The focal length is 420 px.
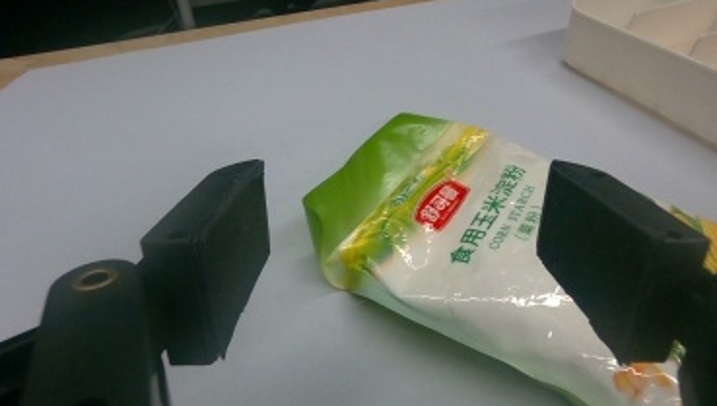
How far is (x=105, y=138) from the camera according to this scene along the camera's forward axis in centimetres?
28.7

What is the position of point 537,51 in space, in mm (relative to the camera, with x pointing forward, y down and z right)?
(407, -149, 176)

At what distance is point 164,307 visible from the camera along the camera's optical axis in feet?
0.252

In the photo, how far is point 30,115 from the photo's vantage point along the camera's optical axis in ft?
1.002

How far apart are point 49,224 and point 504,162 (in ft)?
0.817

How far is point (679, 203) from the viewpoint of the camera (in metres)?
0.251

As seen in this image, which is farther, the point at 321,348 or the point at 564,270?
the point at 321,348

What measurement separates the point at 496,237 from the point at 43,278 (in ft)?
0.707

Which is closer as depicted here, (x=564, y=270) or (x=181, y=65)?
(x=564, y=270)

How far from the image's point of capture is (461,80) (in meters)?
0.360

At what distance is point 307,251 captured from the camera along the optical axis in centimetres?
22.0

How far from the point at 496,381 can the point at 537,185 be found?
4.09 inches

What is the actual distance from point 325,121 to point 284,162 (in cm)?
5.4

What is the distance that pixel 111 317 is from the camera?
0.206ft

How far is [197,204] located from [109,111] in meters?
0.276

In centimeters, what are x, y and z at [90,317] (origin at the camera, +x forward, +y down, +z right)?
(6.3, 1.7, -3.9)

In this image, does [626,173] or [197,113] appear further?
[197,113]

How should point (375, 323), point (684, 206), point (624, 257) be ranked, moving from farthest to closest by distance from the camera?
point (684, 206) → point (375, 323) → point (624, 257)

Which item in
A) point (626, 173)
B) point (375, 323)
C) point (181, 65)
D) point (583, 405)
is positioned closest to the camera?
point (583, 405)

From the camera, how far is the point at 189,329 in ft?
0.256

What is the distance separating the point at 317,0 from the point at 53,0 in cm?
112.3

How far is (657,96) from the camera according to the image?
12.19 inches

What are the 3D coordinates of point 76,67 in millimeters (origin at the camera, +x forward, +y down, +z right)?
(362, -113, -234)
